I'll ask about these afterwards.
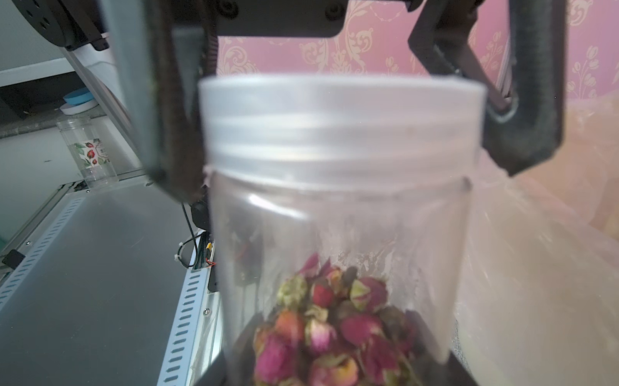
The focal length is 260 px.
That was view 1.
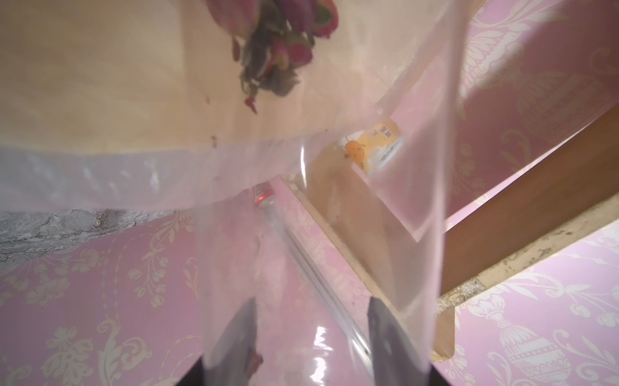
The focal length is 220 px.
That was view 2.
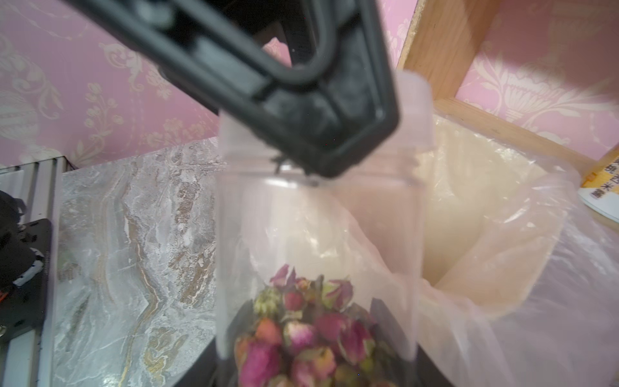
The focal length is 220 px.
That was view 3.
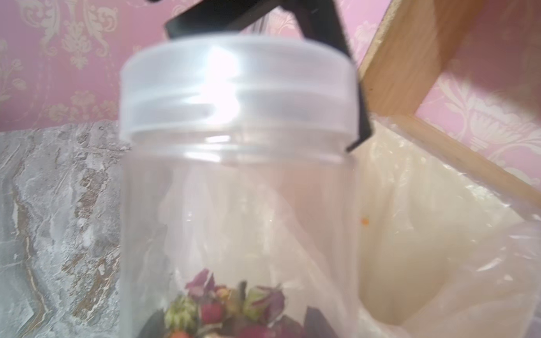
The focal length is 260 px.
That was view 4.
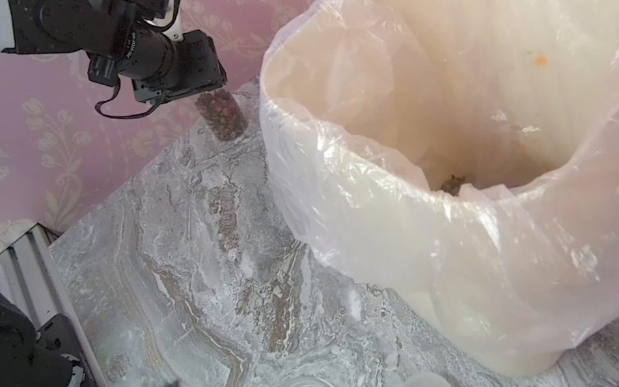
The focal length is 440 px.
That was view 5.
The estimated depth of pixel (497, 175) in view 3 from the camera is twenty-one centimetres.
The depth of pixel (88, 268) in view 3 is thirty-five centimetres.
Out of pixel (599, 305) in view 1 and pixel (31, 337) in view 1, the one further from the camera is pixel (31, 337) in view 1.
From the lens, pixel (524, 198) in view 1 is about thirteen centimetres away.
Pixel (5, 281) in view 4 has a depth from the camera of twenty-eight centimetres.
